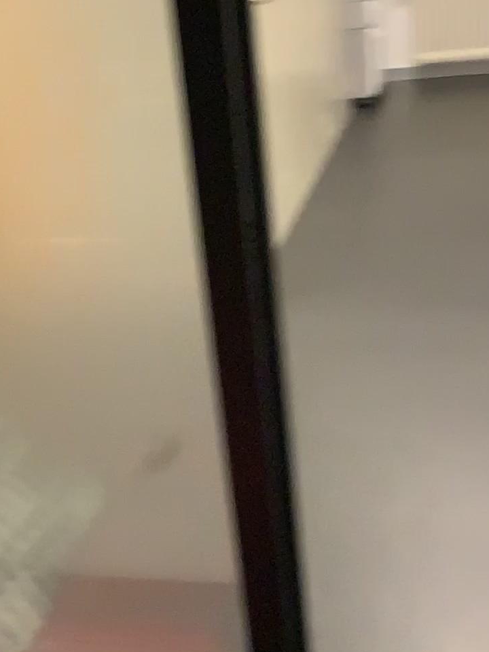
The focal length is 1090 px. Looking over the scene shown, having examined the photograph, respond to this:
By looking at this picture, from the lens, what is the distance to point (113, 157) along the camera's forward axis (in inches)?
54.3

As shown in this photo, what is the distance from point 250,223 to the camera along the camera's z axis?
1328 mm

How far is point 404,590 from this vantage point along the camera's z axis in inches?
92.2

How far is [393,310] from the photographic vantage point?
3.77 m

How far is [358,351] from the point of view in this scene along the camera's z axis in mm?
3496

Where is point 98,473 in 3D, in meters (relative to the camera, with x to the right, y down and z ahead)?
(-0.22, 0.22, 1.65)

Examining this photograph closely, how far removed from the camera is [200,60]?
1.28 metres

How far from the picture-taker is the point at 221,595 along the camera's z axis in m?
1.76

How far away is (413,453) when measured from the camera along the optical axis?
9.43 ft

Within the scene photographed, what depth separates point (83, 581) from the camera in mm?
1822

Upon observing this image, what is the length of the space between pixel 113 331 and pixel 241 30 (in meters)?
0.44

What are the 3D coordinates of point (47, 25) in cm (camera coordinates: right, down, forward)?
(-24, -36, 133)

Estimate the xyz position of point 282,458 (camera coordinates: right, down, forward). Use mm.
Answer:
(51, 179, 1470)
